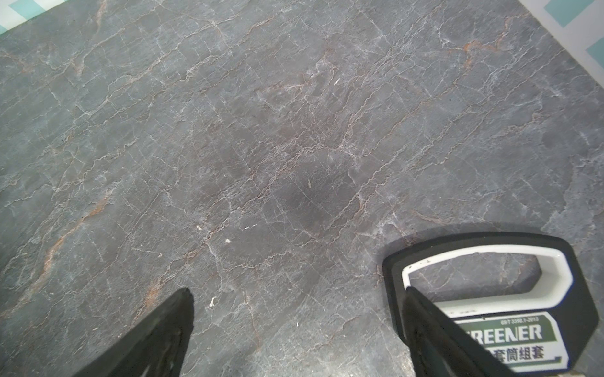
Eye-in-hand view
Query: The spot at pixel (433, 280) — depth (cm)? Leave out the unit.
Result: 17
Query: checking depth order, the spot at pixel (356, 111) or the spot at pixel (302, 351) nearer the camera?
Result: spot at pixel (302, 351)
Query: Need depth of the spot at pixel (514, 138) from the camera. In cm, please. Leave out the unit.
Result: 19
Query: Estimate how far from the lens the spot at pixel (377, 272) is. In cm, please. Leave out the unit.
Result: 18
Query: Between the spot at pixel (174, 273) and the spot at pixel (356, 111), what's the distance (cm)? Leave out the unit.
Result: 21
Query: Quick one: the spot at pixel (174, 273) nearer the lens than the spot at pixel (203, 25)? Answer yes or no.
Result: Yes.
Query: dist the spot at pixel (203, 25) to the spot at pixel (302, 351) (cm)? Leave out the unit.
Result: 32
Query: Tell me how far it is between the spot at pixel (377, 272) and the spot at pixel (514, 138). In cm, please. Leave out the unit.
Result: 16
